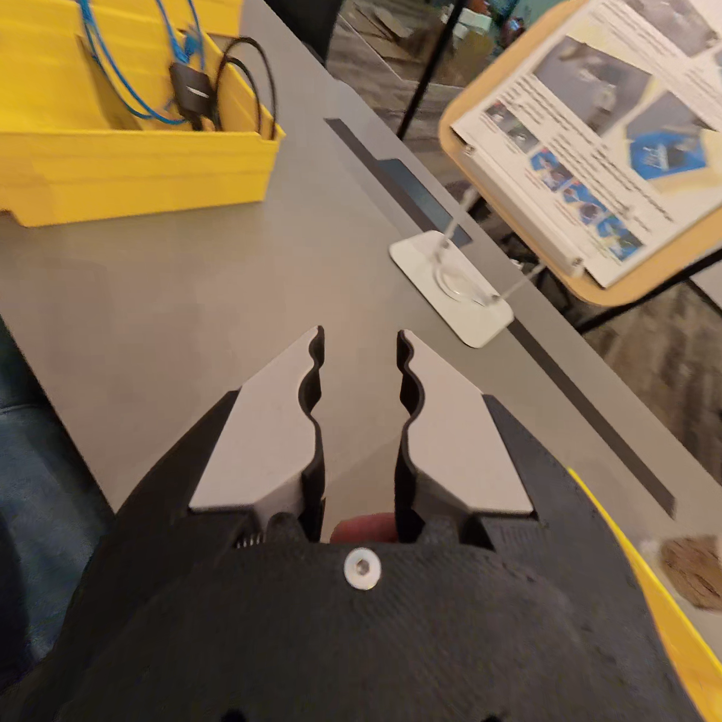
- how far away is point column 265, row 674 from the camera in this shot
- It's roughly 39 mm from the lens.
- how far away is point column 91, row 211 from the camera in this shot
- It's roughly 327 mm from the lens.
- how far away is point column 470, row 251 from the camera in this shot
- It's roughly 615 mm from the lens.
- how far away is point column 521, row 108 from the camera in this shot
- It's roughly 383 mm from the lens.
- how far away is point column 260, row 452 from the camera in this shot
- It's roughly 74 mm from the lens.
